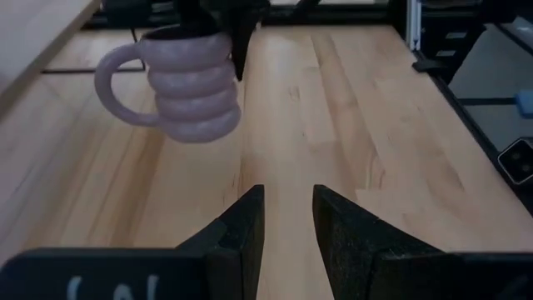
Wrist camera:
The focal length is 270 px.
(1) Want the handle closer to the image centre? Push it from which side, right or left?
Solution: left
(2) To tow the pale purple ribbed mug toward the nearer side edge of the picture, do you pull it right?
Solution: no
